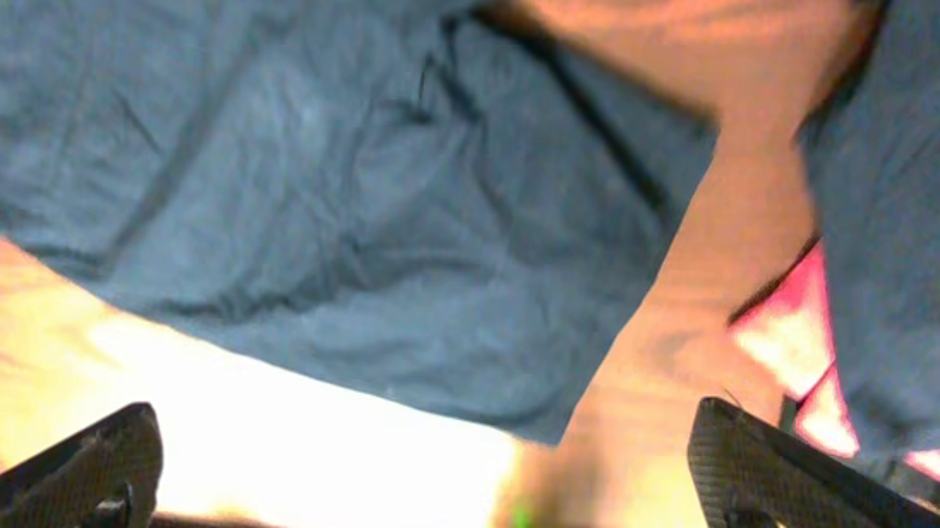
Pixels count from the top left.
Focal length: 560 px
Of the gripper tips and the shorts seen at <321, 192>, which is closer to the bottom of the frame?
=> The gripper tips.
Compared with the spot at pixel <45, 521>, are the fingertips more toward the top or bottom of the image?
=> Top.
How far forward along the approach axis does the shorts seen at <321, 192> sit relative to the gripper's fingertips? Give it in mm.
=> Approximately 274 millimetres.
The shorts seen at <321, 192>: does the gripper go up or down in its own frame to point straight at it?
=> Down.
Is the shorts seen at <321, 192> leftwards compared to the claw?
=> yes
